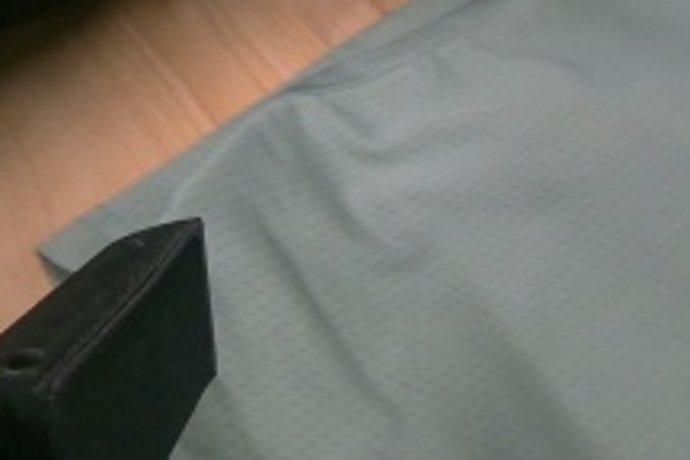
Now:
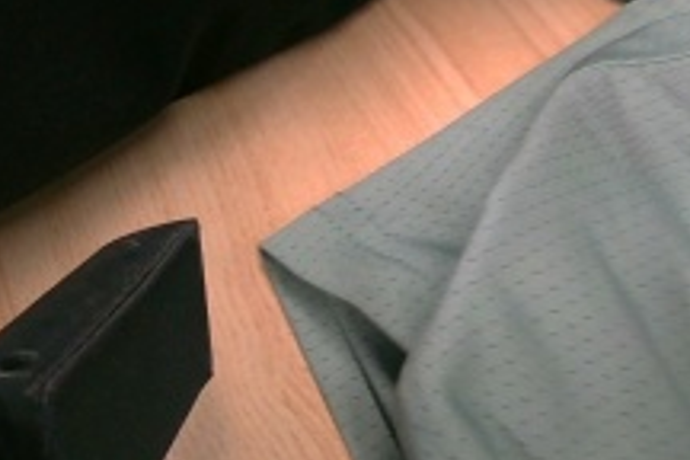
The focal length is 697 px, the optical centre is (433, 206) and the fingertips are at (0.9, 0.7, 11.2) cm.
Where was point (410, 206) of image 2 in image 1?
[159, 213]
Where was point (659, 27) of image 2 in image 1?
[342, 65]
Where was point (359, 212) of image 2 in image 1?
[115, 220]
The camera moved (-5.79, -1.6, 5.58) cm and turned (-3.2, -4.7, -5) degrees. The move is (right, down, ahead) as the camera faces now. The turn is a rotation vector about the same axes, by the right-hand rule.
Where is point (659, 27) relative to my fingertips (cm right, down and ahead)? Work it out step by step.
In image 1: (342, 65)
Lens distortion: small
With the camera's turn undone = (342, 65) rotated by (3.2, 4.7, 5) degrees = (413, 20)
Shift in x = 413 - 659 = -246 px
Pixels from centre = 413 - 433 = -20 px
Depth = (focal length * move right - pixels from centre * move ahead) / shift = (697 * (-5.79) - (-20) * 5.58) / (-246) = (-4035.63 - (-111.6)) / (-246) = -3924.03 / (-246) = 16.0 cm
Right of the camera = (x - centre x) * depth / focal length = (659 - 433) * 16.0 / 697 = 5.2 cm
Down from the camera = (y - centre y) * depth / focal length = (27 - 206) * 16.0 / 697 = -4.1 cm
From the fingertips = (right, down, depth) - fingertips = (5.2, -4.1, 16.0) - (0.9, 0.7, 11.2) = (4.3, -4.8, 4.8) cm
Between the fingers? no
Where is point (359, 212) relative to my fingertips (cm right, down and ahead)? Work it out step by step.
In image 1: (115, 220)
Lens distortion: small
With the camera's turn undone = (115, 220) rotated by (3.2, 4.7, 5) degrees = (183, 157)
Shift in x = 183 - 359 = -176 px
Pixels from centre = 183 - 433 = -250 px
Depth = (focal length * move right - pixels from centre * move ahead) / shift = (697 * (-5.79) - (-250) * 5.58) / (-176) = (-4035.63 - (-1395)) / (-176) = -2640.63 / (-176) = 15.0 cm
Right of the camera = (x - centre x) * depth / focal length = (359 - 433) * 15.0 / 697 = -1.6 cm
Down from the camera = (y - centre y) * depth / focal length = (212 - 206) * 15.0 / 697 = 0.1 cm
From the fingertips = (right, down, depth) - fingertips = (-1.6, 0.1, 15.0) - (0.9, 0.7, 11.2) = (-2.5, -0.6, 3.8) cm
Between the fingers? no
